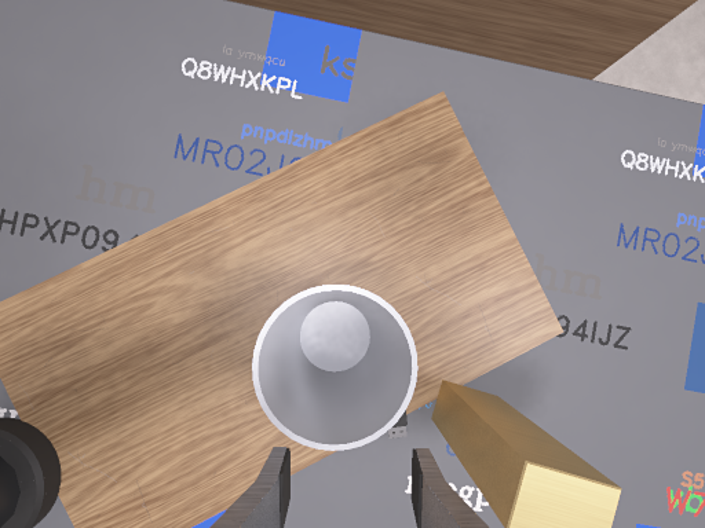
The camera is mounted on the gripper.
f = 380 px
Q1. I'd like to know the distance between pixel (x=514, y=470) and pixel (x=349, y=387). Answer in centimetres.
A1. 11.7cm

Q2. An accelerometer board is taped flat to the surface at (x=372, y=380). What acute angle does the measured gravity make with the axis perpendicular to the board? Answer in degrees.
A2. 82 deg

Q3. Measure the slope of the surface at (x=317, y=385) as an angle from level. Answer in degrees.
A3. 82 deg

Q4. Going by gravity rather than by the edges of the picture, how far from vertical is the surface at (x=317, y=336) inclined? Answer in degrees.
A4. 90 deg

